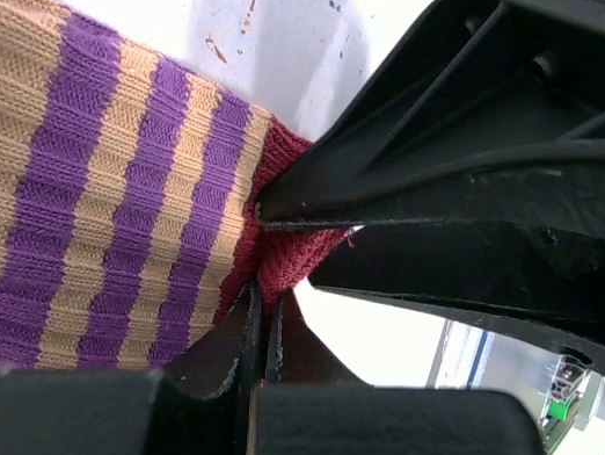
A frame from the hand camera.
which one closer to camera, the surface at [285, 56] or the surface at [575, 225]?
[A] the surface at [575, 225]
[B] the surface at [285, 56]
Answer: [A]
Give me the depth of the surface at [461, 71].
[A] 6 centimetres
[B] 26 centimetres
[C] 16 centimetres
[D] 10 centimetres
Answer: [D]
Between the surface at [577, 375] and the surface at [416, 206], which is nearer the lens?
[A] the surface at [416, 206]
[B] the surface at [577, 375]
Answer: [A]
